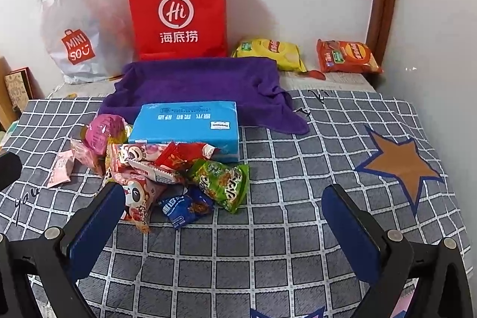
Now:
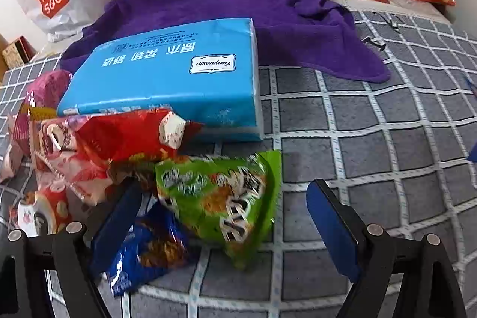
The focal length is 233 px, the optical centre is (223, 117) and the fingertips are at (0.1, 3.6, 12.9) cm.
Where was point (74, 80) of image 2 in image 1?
[136, 124]
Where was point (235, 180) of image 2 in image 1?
[231, 172]
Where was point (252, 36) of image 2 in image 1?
[236, 112]
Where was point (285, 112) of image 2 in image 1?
[249, 149]
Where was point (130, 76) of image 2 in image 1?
[176, 127]
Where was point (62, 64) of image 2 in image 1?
[106, 109]
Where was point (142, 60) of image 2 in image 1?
[183, 120]
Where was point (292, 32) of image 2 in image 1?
[254, 108]
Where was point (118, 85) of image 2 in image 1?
[170, 130]
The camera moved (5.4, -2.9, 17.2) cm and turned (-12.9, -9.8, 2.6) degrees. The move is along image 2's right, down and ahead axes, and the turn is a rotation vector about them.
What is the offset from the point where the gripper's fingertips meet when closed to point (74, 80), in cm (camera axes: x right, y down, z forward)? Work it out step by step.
Same point in image 1: (136, 124)
Lens distortion: too large to triangulate
Estimated depth ≈ 16.3 cm
Right of the camera ≈ -12.4 cm
Down from the camera ≈ -3.0 cm
From the fingertips = (right, down, depth) - fingertips = (-12.4, -3.0, 16.3) - (0.1, 3.6, 12.9) = (-12.5, -6.6, 3.4) cm
Would the fingertips close on that exact spot? no
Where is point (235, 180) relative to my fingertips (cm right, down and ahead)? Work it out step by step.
Same point in image 1: (231, 172)
Lens distortion: small
With the camera's turn undone = (231, 172) rotated by (12.9, 9.8, -2.6) degrees = (272, 118)
Disparity in y = 118 - 180 = -62 px
Pixels from centre = 118 - 117 = 1 px
Depth = (focal length · move down - pixels from centre · move ahead) / disparity = (233 · (-2.9) - 1 · 17.2) / (-62) = (-675.7 - 17.2) / (-62) = -692.9 / (-62) = 11.2 cm
Right of the camera = (x - centre x) · depth / focal length = (235 - 223) · 11.2 / 233 = 0.6 cm
Down from the camera = (y - centre y) · depth / focal length = (180 - 117) · 11.2 / 233 = 3.0 cm
From the fingertips = (right, down, depth) - fingertips = (0.6, 3.0, 11.2) - (0.1, 3.6, 12.9) = (0.5, -0.6, -1.7) cm
Would the fingertips close on that exact spot? yes
